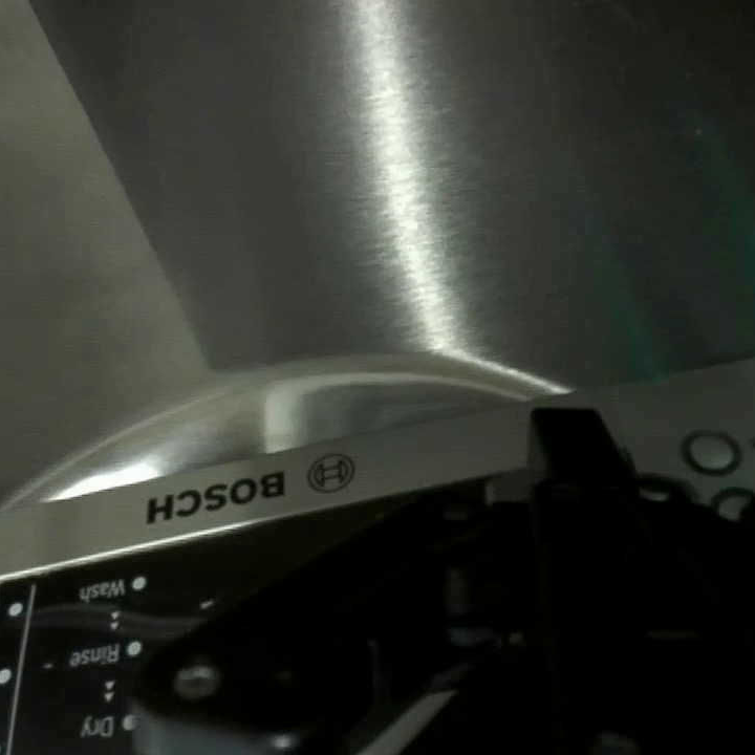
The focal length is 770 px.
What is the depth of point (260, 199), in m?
0.32
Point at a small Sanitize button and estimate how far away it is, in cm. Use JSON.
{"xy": [711, 452], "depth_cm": 17.7}
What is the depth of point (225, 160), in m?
0.35
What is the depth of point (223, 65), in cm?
44.1
